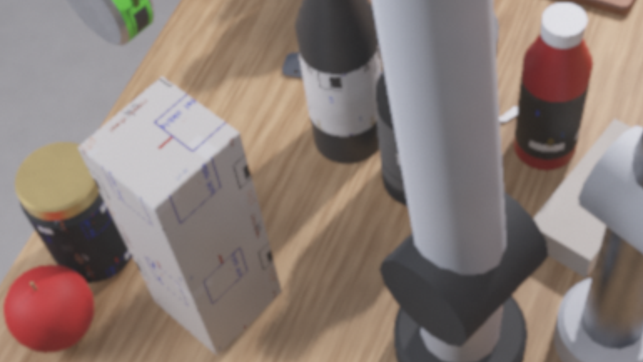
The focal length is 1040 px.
> i need the depth for pixel (139, 259)
A rough figure will do.
around 73 cm
> What is the distance between the camera and pixel (376, 219)? A rough figure will do.
around 82 cm
> Distance of pixel (358, 39) from the lens? A rough figure will do.
around 74 cm
